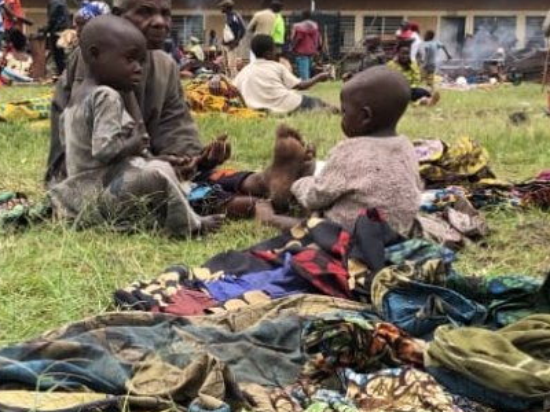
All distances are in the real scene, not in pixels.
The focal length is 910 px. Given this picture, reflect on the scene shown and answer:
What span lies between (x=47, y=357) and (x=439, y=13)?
78.2 ft

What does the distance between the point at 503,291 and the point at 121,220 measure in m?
1.76

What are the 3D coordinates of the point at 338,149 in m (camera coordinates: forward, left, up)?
(3.68, -0.26, 0.23)

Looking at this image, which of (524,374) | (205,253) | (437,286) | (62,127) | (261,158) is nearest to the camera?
(524,374)

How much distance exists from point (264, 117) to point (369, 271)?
20.1ft

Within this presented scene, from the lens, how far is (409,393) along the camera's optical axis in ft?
7.05

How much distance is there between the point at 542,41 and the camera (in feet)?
75.7

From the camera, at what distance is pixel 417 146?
18.2 feet

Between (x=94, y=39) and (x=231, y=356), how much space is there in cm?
213

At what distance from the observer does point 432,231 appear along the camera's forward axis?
12.5ft

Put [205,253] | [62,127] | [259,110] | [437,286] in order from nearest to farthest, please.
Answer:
[437,286], [205,253], [62,127], [259,110]

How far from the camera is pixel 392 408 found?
2.08m

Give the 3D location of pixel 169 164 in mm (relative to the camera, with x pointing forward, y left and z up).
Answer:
(4452, 520, 207)

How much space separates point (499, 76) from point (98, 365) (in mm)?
19237

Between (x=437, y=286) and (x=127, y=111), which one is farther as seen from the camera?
(x=127, y=111)

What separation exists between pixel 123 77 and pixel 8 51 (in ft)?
39.7

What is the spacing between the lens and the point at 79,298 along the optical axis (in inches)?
110

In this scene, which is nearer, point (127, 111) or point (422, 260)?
point (422, 260)

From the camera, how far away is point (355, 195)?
11.7 ft

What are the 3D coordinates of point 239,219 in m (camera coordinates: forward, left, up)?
(4.43, 0.17, -0.06)

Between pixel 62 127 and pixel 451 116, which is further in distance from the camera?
pixel 451 116

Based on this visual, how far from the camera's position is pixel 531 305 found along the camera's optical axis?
272cm

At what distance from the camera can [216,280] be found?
9.75 feet
